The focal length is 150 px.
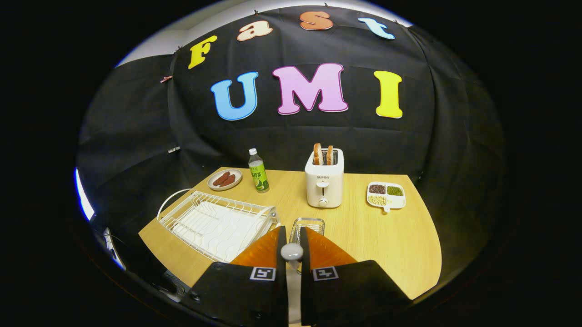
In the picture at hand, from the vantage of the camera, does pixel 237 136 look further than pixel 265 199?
Yes

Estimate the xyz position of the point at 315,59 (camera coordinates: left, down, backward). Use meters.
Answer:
(-0.100, -0.606, -0.514)

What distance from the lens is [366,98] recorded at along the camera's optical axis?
0.582 metres

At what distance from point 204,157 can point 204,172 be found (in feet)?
0.506

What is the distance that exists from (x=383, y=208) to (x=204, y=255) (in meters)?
0.609

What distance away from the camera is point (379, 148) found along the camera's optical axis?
0.698 m

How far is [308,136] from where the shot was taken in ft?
2.421

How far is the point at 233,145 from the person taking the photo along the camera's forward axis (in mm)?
847

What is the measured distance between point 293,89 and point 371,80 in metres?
0.392

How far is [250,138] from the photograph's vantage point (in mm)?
801

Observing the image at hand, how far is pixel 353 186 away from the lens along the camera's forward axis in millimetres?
597

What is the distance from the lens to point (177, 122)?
806 mm

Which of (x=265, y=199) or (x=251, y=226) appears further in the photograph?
(x=265, y=199)

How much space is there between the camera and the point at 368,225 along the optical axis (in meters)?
0.387

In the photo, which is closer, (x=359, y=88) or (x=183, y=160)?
(x=359, y=88)

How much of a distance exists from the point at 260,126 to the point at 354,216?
0.663m

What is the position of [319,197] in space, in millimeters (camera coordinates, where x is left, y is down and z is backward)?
(-81, 103, -470)

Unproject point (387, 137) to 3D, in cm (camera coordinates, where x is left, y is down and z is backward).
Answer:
(-48.8, -19.5, -65.9)

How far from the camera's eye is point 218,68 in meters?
0.598

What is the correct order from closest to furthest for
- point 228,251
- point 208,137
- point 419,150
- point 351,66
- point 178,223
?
point 228,251, point 178,223, point 351,66, point 419,150, point 208,137

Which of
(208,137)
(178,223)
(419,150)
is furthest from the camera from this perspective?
(208,137)

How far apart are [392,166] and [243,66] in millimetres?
1061

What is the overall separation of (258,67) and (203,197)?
80.0 cm
